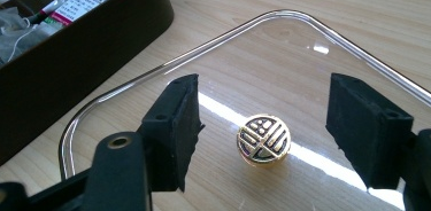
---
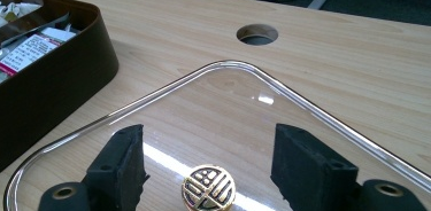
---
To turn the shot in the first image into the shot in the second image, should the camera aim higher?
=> yes
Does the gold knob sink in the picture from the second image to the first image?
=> no
